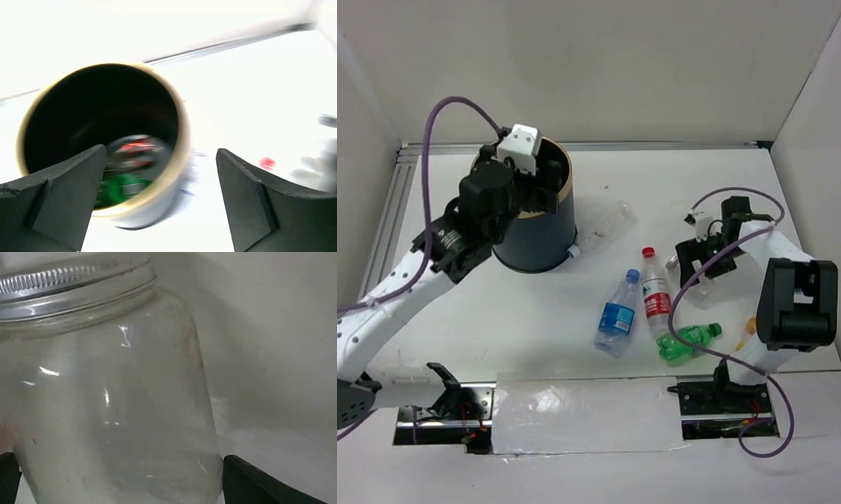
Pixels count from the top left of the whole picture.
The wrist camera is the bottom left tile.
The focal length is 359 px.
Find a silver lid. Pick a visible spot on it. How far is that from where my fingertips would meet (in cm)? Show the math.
Where the fingertips would meet: at (119, 461), depth ≈ 14.9 cm
Silver lid: at (72, 282), depth ≈ 10.3 cm
Ahead = object depth − fingertip depth = 10.3 − 14.9 = -4.6 cm
Right of the fingertips ≈ -1.2 cm
Down from the fingertips ≈ -5.7 cm
Straight-line distance = √(ahead² + right² + down²) = √((-4.6)² + (-1.2)² + (-5.7)²) = 7.4 cm
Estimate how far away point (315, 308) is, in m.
0.127
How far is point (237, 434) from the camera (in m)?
0.161
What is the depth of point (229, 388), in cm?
15.1
